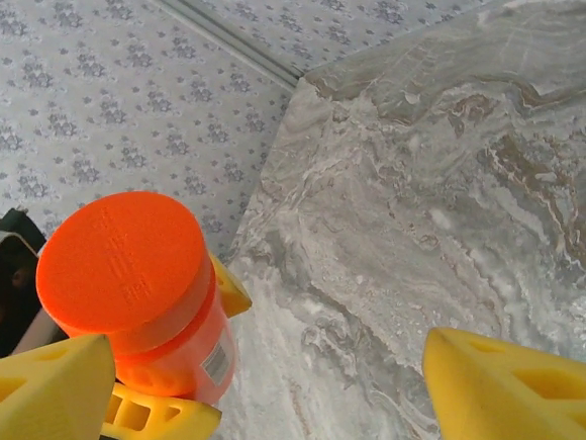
the orange bottle cap width across - 48 mm
the orange bottle cap depth (from camera) - 115 mm
